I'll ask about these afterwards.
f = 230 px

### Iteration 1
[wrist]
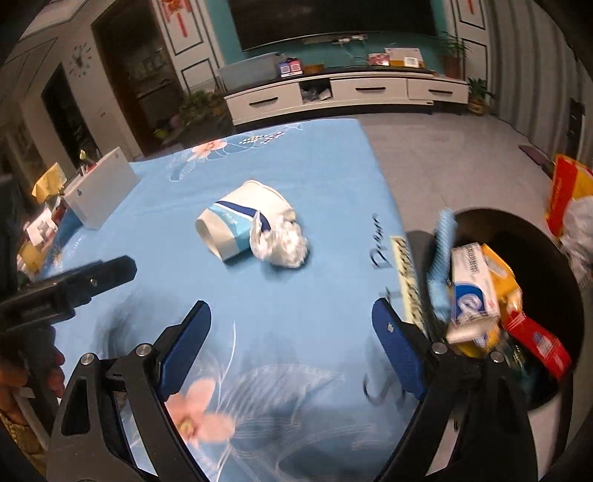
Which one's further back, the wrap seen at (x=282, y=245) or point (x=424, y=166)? Point (x=424, y=166)
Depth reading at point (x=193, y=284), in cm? Approx. 22.1 cm

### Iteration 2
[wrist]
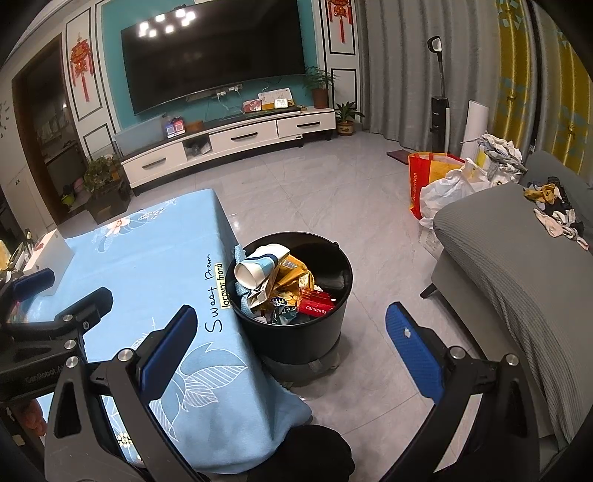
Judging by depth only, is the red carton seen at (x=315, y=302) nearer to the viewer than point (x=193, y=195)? Yes
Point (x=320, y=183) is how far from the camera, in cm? Approx. 150.2 cm
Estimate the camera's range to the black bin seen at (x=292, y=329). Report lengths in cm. Approx. 30.7 cm
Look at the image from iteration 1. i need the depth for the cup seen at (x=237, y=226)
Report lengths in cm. Approx. 21.1 cm
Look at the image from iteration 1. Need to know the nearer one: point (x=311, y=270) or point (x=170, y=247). Point (x=311, y=270)
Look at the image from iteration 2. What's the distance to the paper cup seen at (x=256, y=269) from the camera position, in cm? Approx. 37.1 cm
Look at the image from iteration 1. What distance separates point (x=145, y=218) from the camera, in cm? Approx. 34.2 cm
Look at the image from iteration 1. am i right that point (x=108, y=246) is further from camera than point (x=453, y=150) No
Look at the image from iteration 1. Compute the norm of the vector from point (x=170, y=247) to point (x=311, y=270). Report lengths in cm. Approx. 19.3 cm
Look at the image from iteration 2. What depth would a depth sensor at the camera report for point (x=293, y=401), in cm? Approx. 38.8 cm
